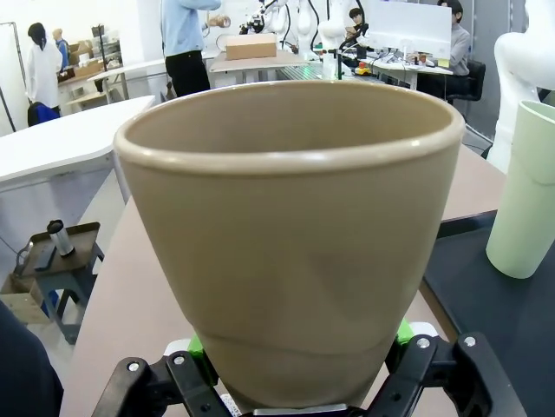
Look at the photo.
Prompt: Tell me how far into the scene pixel (65, 225) sits, measured from the camera.
Response: Pixel (65, 225) appears at a camera distance of 1951 mm.

Prompt: Tell me how far into the scene pixel (114, 274) sits, measured from the camera.
Response: Pixel (114, 274) appears at a camera distance of 282 mm.

Prompt: Tell me how far into the scene pixel (528, 208) sits, measured from the camera.
Response: Pixel (528, 208) appears at a camera distance of 208 mm.

Prompt: Tell me how far into the scene pixel (63, 327) sits, measured from the camera.
Response: Pixel (63, 327) appears at a camera distance of 1081 mm.

Prompt: Tell me how far into the scene pixel (434, 62) sits, measured from the camera.
Response: Pixel (434, 62) appears at a camera distance of 1761 mm.

Prompt: Tell me how far into the scene pixel (445, 77) sits, measured from the camera.
Response: Pixel (445, 77) appears at a camera distance of 2133 mm.

Prompt: distance from camera to pixel (413, 125)?
Response: From where the picture was taken, pixel (413, 125) is about 85 mm away.

